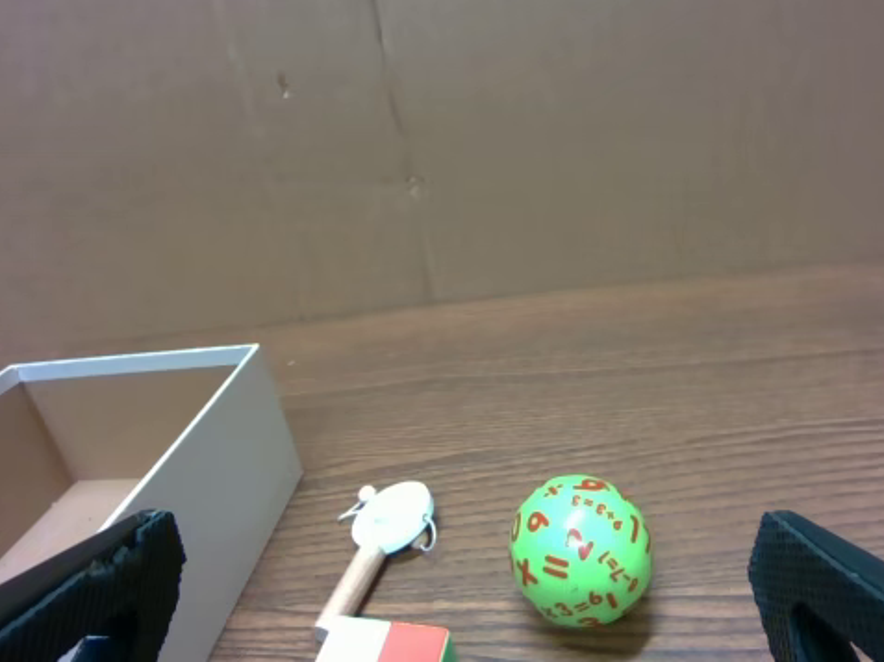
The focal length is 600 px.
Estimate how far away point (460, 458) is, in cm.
40.8
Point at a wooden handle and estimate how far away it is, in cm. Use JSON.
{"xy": [362, 570], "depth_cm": 31.7}
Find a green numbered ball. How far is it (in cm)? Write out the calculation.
Pixel: (580, 540)
Edge pixels: (527, 499), (632, 604)
Apparent size = sqrt((632 - 527)^2 + (604 - 499)^2) = 148 px
Actual size: about 6.1 cm
Depth = focal length * actual size / apparent size = 600 * 6.1 / 148 = 24.7 cm
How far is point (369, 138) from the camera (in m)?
0.574
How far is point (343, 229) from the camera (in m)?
0.619
